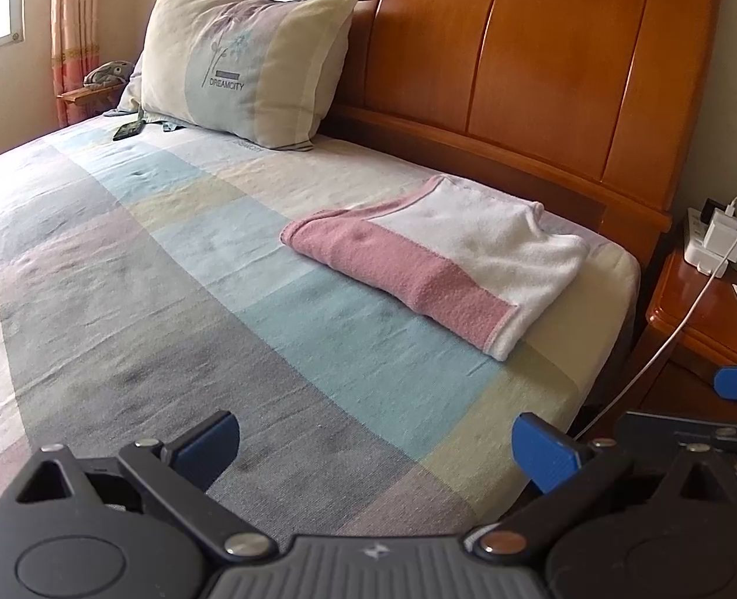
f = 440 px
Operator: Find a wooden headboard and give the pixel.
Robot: (545, 54)
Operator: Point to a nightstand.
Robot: (726, 317)
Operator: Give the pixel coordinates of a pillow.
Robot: (246, 66)
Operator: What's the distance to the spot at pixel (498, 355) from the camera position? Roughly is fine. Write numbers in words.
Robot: Thirty-six centimetres
